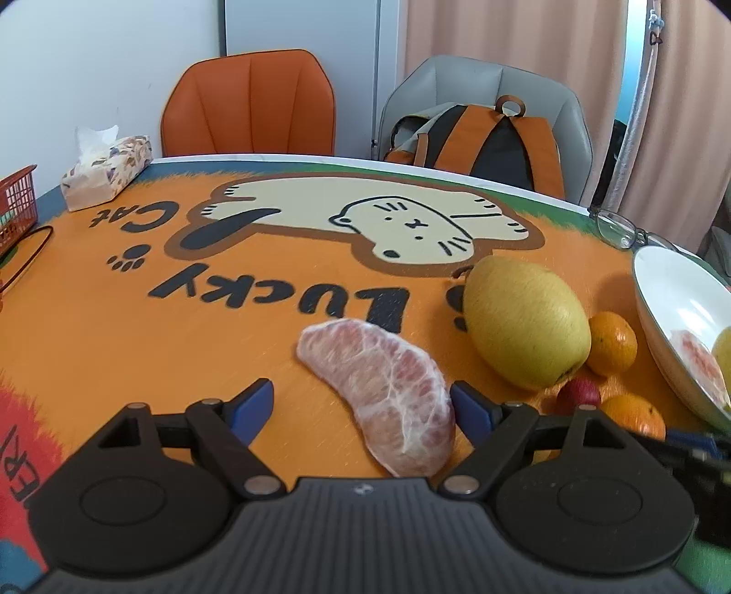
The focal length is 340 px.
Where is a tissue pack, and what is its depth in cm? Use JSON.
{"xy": [108, 169], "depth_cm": 30.6}
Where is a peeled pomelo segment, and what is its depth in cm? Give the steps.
Position in the image: (389, 393)
Edges: (353, 414), (429, 355)
Span in the image = √((429 - 353)² + (414 - 355)²) = 96 px
Physical span ≈ 4.3 cm
Distance from the camera = focal length · physical span / span in the image = 340 · 4.3 / 96 = 15.2 cm
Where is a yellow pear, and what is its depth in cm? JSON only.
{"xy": [526, 320], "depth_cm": 13.9}
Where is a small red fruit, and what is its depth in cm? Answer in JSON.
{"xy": [578, 395], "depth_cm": 14.1}
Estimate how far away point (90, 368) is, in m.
0.16
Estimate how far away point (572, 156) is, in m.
0.55
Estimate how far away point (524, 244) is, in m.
0.28
